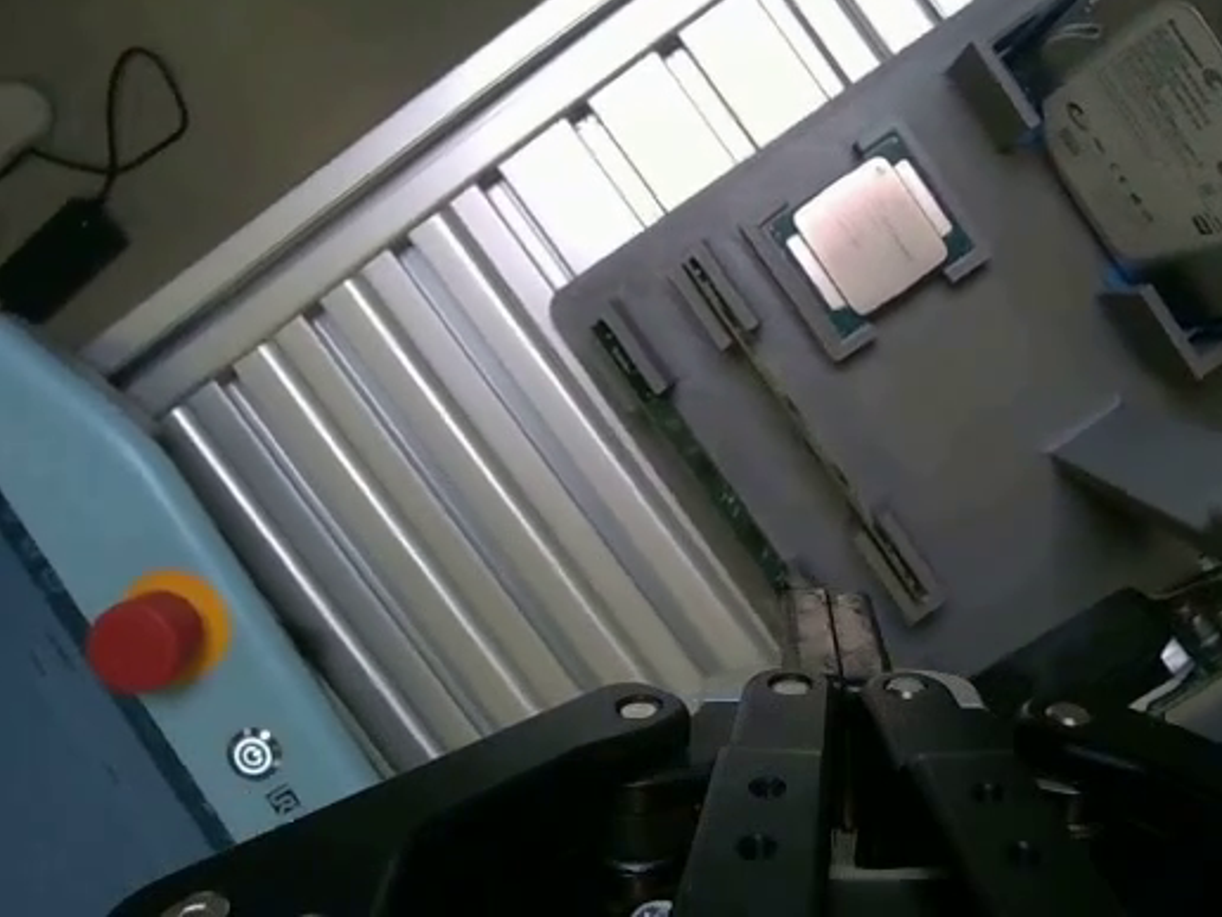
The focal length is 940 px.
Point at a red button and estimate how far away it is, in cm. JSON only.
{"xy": [145, 643], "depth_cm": 28.2}
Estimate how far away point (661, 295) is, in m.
0.33
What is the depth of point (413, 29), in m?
1.18
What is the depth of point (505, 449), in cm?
34.0
